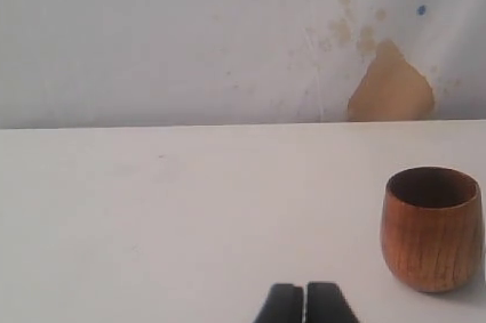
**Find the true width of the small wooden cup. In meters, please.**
About 0.073 m.

